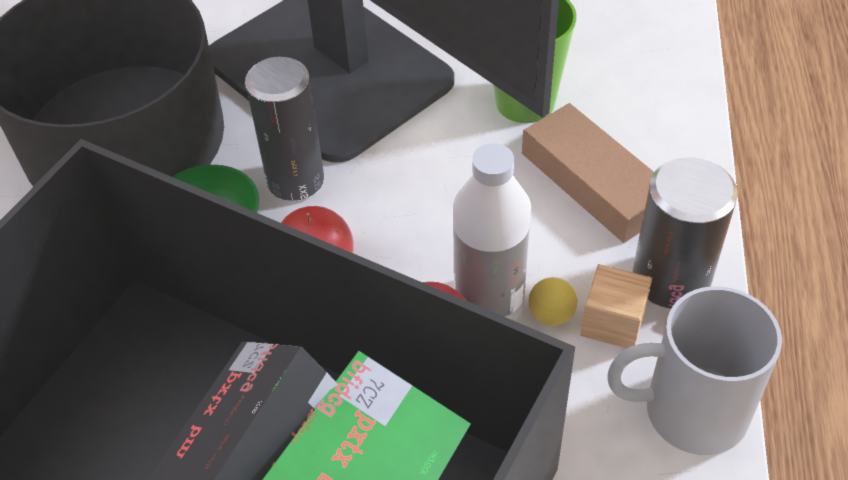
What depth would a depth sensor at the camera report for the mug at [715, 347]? Approximately 0.846 m
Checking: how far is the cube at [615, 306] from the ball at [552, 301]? Approximately 0.050 m
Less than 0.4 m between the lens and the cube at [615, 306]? Nope
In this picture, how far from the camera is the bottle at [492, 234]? Approximately 0.807 m
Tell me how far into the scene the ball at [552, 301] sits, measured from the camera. Approximately 0.876 m
